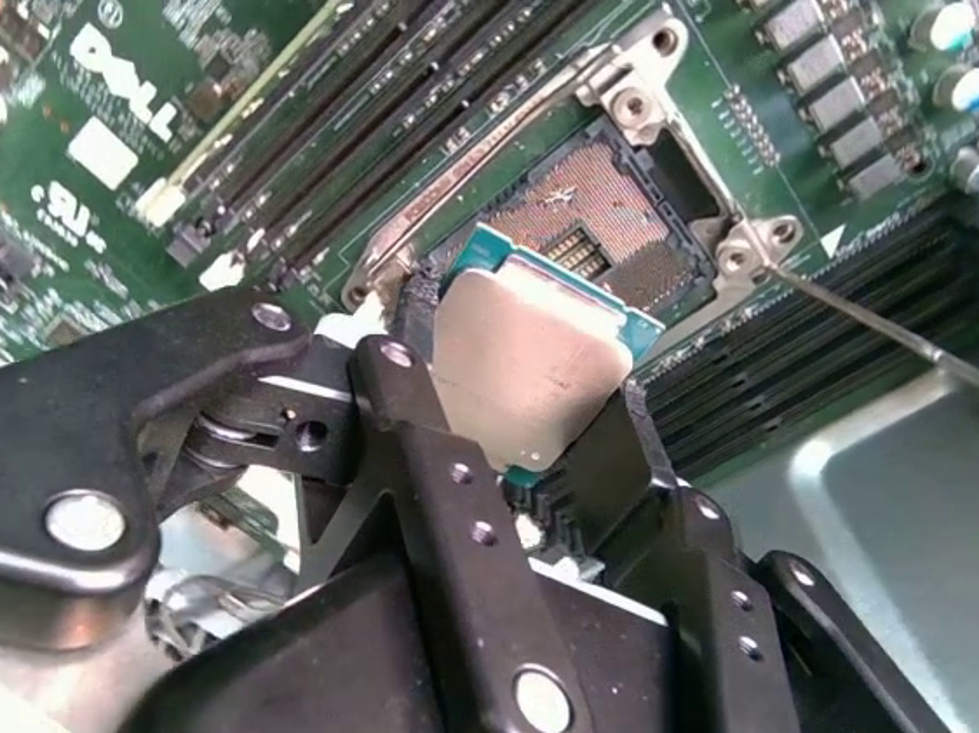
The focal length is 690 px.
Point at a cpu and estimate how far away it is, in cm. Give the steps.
Position in the image: (528, 349)
Endpoints: (436, 313), (601, 407)
Apparent span = sqrt((601 - 436)^2 + (407 - 313)^2) = 190 px
Actual span ≈ 4.2 cm
Depth = focal length * actual span / apparent span = 690 * 4.2 / 190 = 15.3 cm
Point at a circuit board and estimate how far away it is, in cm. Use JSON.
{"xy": [47, 107], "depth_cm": 15.9}
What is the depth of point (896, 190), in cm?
16.5
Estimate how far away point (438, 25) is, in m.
0.14
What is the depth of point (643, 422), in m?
0.14
